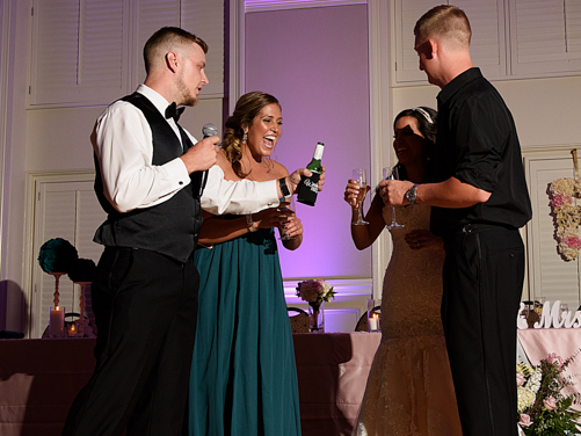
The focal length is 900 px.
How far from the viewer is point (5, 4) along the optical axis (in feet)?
26.3

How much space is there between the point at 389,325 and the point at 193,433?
828 millimetres

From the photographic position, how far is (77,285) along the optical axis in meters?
7.75

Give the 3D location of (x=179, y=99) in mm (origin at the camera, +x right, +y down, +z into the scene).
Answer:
(-361, -390, 2991)

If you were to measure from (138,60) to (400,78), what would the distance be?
7.51 feet

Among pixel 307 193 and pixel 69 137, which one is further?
pixel 69 137

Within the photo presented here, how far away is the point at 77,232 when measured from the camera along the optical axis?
8.00 m

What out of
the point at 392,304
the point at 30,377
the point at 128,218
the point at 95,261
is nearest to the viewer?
the point at 128,218

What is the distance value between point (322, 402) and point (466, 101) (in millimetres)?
2286

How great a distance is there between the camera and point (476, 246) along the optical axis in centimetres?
274

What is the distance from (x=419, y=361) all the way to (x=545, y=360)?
4.07ft

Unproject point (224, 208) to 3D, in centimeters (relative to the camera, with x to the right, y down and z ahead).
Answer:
(-23, -4, 325)

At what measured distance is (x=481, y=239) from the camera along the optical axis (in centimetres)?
275

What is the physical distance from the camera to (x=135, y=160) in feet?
8.89

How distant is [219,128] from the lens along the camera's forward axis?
25.4 ft

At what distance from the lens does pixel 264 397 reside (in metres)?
3.38

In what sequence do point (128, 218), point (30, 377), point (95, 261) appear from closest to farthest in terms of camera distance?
point (128, 218)
point (30, 377)
point (95, 261)

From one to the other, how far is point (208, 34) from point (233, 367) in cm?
486

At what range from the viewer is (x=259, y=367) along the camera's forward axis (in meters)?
3.42

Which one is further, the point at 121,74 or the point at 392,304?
the point at 121,74

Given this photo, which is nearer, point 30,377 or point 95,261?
point 30,377

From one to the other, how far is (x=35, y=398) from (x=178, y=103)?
8.31 feet

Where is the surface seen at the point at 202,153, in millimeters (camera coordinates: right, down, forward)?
(-262, -194, 2744)
